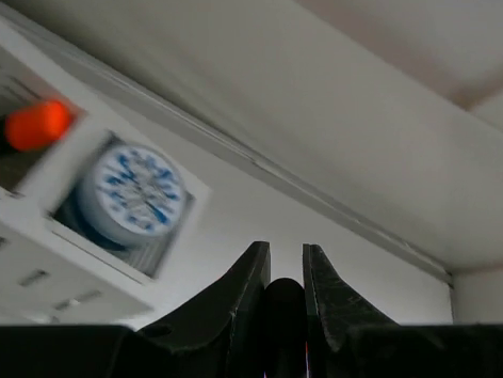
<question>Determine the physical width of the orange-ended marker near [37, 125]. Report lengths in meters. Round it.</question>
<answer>Roughly 0.03 meters.</answer>
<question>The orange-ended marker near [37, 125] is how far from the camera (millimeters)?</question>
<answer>I'd estimate 259 millimeters.</answer>
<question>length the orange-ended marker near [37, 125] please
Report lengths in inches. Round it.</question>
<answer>Probably 2 inches.</answer>
